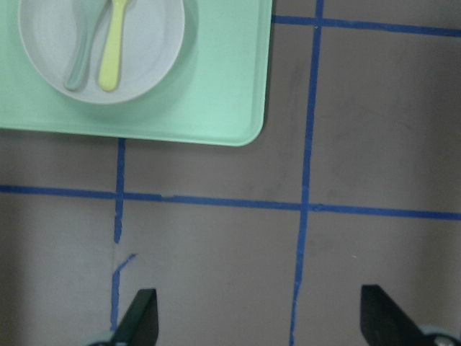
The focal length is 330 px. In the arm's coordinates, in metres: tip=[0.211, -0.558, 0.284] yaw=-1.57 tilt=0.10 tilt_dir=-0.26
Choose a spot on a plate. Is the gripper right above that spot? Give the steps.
Plate: pixel (48, 21)
Going straight down, the gripper lands at: (238, 215)
Offset right in the picture ≈ -0.232 m
Offset up in the picture ≈ 0.250 m
Picture right, in the arm's axes = (cos(yaw), sin(yaw)) = (cos(-1.57), sin(-1.57)) = (0.001, -1.000)
Picture up, in the arm's axes = (-sin(yaw), cos(yaw)) = (1.000, 0.001)
Move = offset right × picture right + offset up × picture up = -0.232 × (0.001, -1.000) + 0.250 × (1.000, 0.001) = (0.250, 0.232) m
Target = tip + move = (0.211, -0.558) + (0.250, 0.232) = (0.461, -0.326) m
Distance to move = √(0.250² + 0.232²) = 0.341 m
Lined up (within 0.02 m)? 0.341 ≥ 0.02, so no
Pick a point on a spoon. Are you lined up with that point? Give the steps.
Spoon: pixel (95, 11)
Going straight down, the gripper lands at: (238, 215)
Offset right in the picture ≈ -0.170 m
Offset up in the picture ≈ 0.259 m
Picture right, in the arm's axes = (cos(yaw), sin(yaw)) = (cos(-1.57), sin(-1.57)) = (0.001, -1.000)
Picture up, in the arm's axes = (-sin(yaw), cos(yaw)) = (1.000, 0.001)
Move = offset right × picture right + offset up × picture up = -0.170 × (0.001, -1.000) + 0.259 × (1.000, 0.001) = (0.259, 0.170) m
Target = tip + move = (0.211, -0.558) + (0.259, 0.170) = (0.470, -0.388) m
Distance to move = √(0.259² + 0.170²) = 0.310 m
Lined up (within 0.02 m)? 0.310 ≥ 0.02, so no
